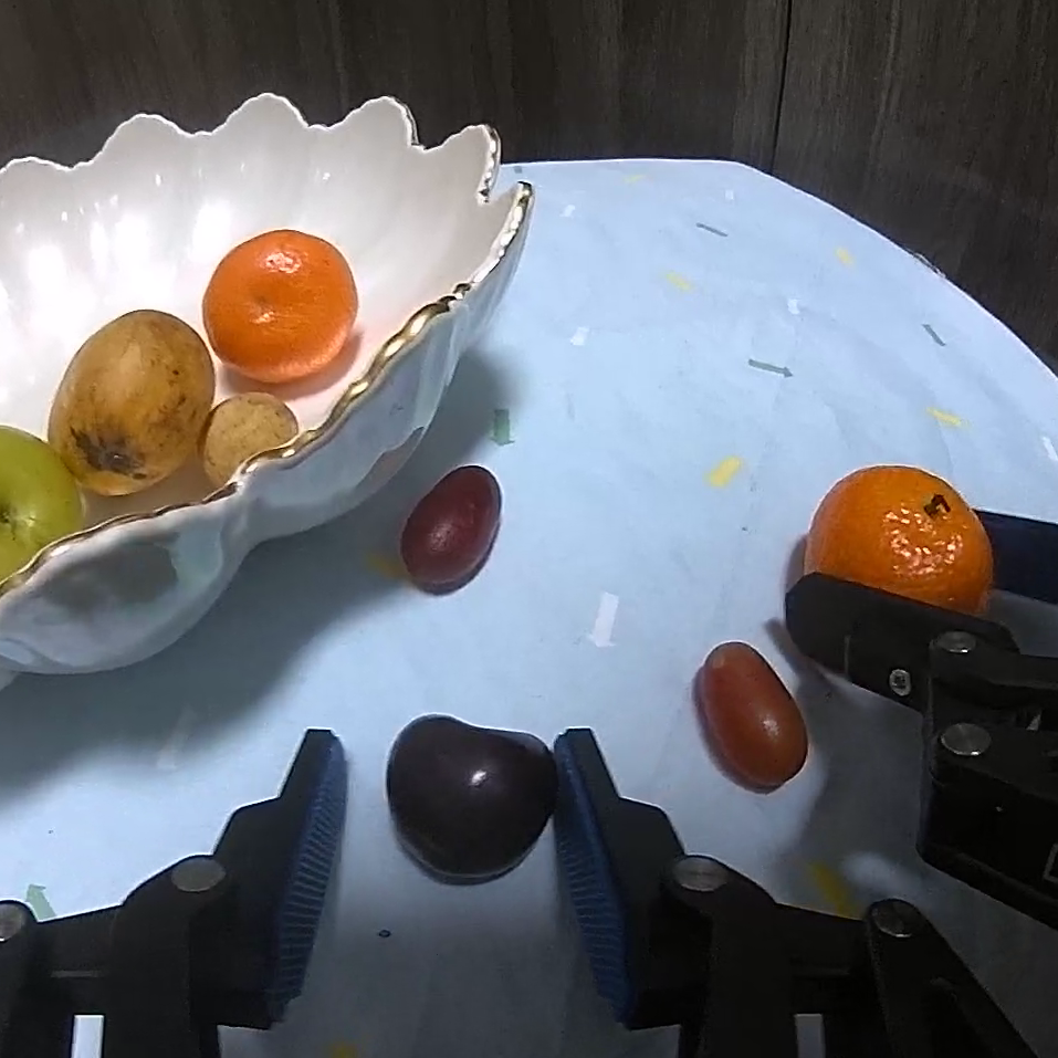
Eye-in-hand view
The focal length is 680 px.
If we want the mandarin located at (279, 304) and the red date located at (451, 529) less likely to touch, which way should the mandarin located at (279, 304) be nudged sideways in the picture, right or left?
Left
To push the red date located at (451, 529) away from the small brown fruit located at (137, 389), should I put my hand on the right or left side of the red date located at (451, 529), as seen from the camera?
Left
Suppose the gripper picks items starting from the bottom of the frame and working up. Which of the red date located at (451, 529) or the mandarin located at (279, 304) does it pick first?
The red date
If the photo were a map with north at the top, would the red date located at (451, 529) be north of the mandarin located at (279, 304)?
No
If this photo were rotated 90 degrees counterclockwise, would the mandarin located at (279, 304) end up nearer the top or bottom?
Bottom
